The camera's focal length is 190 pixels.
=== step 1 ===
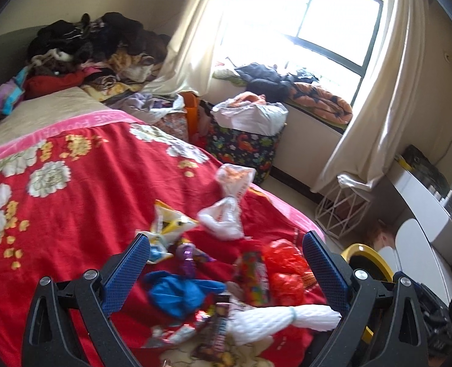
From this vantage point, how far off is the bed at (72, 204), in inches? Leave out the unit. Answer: 9.0
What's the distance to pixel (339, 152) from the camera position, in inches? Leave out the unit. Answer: 45.2
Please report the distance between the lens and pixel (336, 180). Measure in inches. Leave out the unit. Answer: 48.7
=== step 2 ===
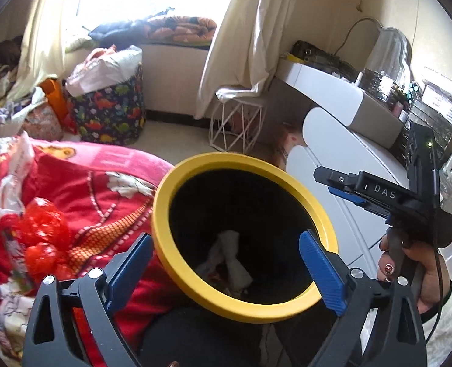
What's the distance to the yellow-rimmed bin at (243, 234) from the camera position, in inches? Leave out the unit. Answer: 16.7
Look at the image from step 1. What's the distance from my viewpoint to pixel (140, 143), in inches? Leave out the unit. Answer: 17.1
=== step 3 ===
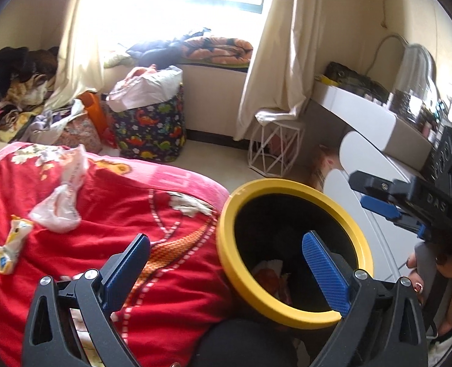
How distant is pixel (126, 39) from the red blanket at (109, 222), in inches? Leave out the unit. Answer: 72.2
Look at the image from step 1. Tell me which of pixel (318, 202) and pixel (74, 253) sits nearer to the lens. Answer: pixel (74, 253)
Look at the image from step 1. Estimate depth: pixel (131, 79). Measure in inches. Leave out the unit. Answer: 49.6
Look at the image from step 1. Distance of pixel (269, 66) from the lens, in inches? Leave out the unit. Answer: 56.9
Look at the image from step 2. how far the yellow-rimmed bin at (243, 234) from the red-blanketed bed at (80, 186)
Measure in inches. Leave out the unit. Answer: 13.8
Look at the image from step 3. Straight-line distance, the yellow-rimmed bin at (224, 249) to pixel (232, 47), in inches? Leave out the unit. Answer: 55.0
